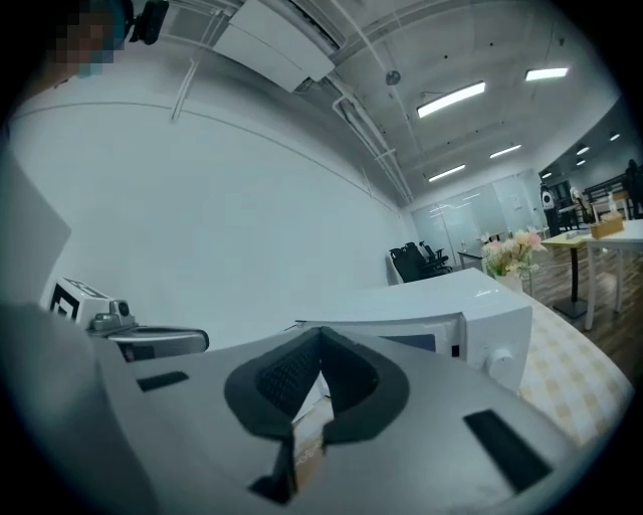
Along the viewing direction, how far away is the spot at [186, 300]? (Unit: m)
Answer:
0.42 m
Range to the spot at [388, 123]? (Unit: m)
Answer:
2.35 m
Is the spot at [424, 228] nearer to the camera than the spot at [244, 259], or the other way round?
Answer:
the spot at [244, 259]
Is the spot at [454, 217] nearer the camera than the spot at [237, 325], or is it the reverse?
Answer:
the spot at [237, 325]
distance from the spot at [244, 259] to the spot at [454, 217]? (Unit: m)
Answer:
5.22 m
From the camera, how far is the spot at [310, 138]? (Unit: m)
Answer:
1.41 m
